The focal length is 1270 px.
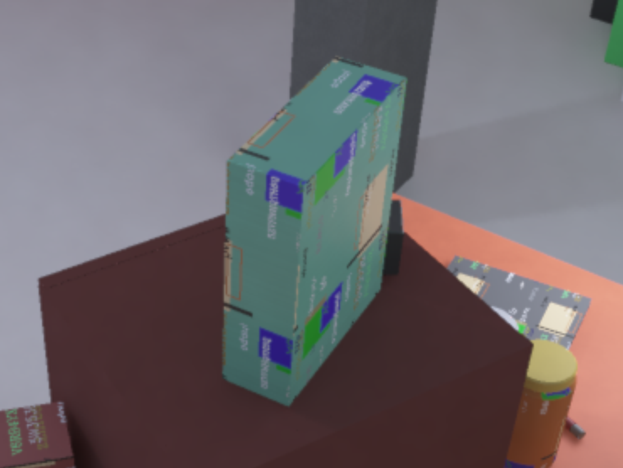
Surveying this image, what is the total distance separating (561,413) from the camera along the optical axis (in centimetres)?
129.1

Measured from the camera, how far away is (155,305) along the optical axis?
1.05 m

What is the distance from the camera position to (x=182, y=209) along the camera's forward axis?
106.12 inches

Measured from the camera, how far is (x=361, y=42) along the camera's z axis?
92.91 inches

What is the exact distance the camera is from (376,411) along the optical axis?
963 mm

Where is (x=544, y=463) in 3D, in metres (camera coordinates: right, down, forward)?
(0.244, 0.241, 1.333)

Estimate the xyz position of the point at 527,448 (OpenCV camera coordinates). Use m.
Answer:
(0.223, 0.221, 1.313)

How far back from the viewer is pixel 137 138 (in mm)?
2898

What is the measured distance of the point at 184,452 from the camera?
3.012ft

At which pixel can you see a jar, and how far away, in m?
[543,408], 1.277 m

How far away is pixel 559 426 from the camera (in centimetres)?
130.6
